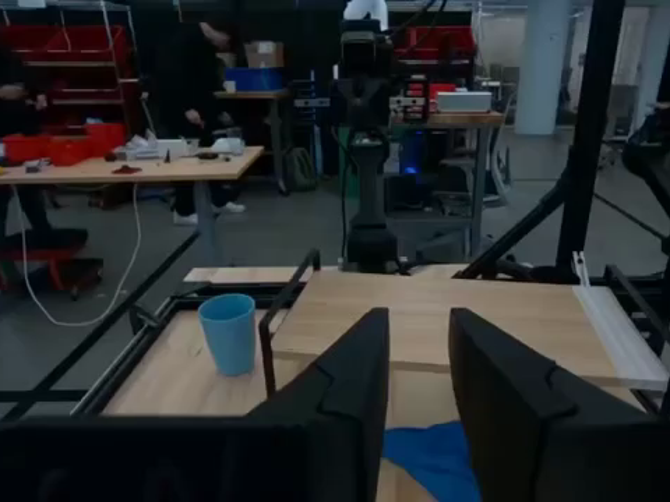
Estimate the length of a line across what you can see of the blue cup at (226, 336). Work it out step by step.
True span ≈ 11.5 cm
Opposite edges: (226, 294), (226, 374)
Apparent span = 374 − 294 = 80 px
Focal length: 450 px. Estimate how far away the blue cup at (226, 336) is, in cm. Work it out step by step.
Depth = focal length × true span / apparent span = 450 × 11.5 / 80 = 64.7 cm
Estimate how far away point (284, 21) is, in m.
4.349
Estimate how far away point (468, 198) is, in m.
2.660
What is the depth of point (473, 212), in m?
2.533
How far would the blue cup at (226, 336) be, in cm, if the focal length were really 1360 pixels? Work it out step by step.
Depth = focal length × true span / apparent span = 1360 × 11.5 / 80 = 195.5 cm
